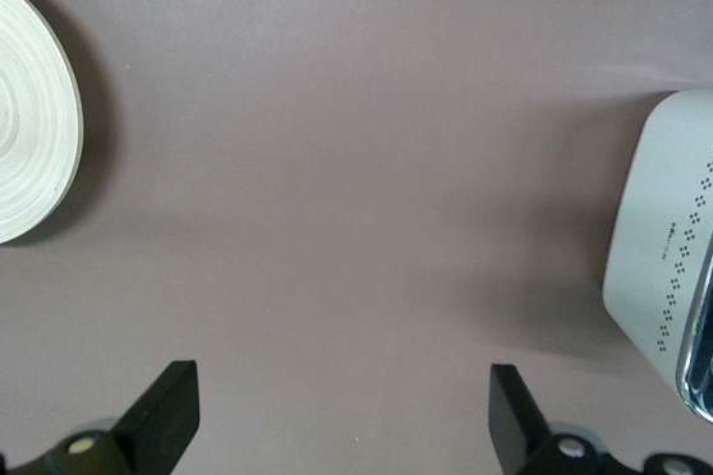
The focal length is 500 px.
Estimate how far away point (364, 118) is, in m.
0.506
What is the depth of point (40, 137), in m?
0.498
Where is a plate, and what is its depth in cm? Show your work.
Location: (24, 97)
Opposite edges: (26, 0), (26, 231)
Apparent size = 231 - 0 = 231 px
True size ≈ 23.3 cm
Distance from the camera = focal length * true size / apparent size = 500 * 23.3 / 231 = 50.4 cm
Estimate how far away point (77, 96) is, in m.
0.479
